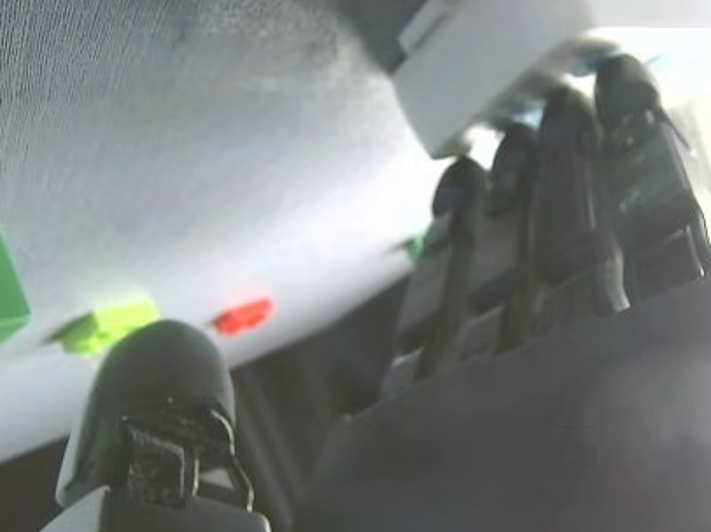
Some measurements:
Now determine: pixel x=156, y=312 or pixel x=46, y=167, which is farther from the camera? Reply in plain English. Probably pixel x=156, y=312.
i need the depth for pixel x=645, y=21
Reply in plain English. Estimated at 14.1 centimetres.
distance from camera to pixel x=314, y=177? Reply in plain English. It's roughly 24.4 centimetres from the lens.
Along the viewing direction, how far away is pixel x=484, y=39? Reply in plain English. Estimated at 14.6 centimetres.
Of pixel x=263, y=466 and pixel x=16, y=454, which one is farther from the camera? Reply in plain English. Pixel x=263, y=466 lies farther out.
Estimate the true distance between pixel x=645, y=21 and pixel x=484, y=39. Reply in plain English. Just about 4.4 centimetres.
